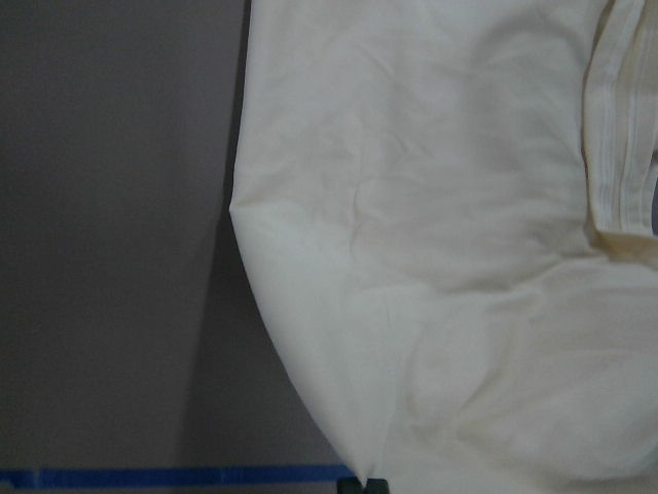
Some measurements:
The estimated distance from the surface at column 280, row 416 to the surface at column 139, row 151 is 17.4 cm.
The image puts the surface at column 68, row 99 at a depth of 26.4 cm.
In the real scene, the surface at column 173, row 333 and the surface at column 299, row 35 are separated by 19.1 cm, point to point.
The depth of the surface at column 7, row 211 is 25.7 cm.
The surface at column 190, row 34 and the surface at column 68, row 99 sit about 7.7 cm from each other.
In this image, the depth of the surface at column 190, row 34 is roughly 27.7 cm.
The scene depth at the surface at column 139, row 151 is 27.1 cm.
